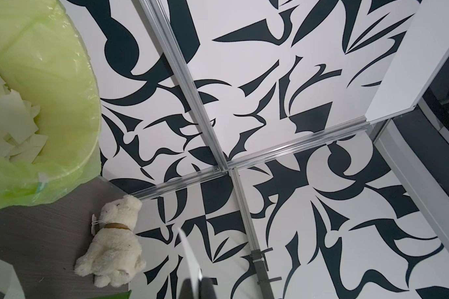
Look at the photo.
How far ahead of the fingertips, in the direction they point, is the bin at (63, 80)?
280 mm.
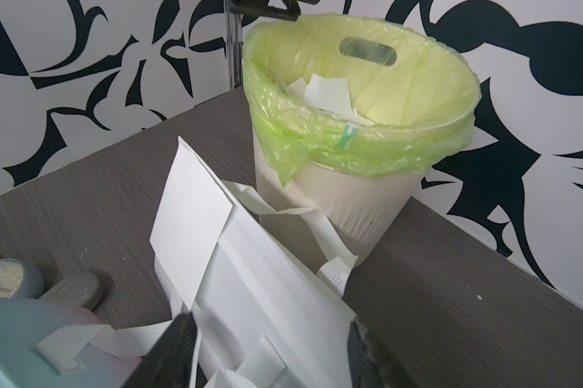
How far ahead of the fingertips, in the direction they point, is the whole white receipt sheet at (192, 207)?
149 mm.
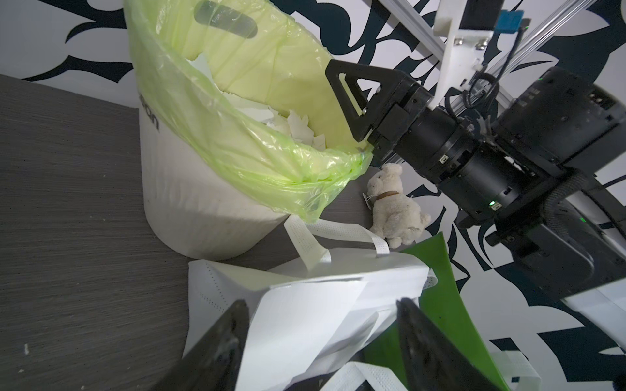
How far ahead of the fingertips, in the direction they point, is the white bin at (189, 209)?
136 mm.
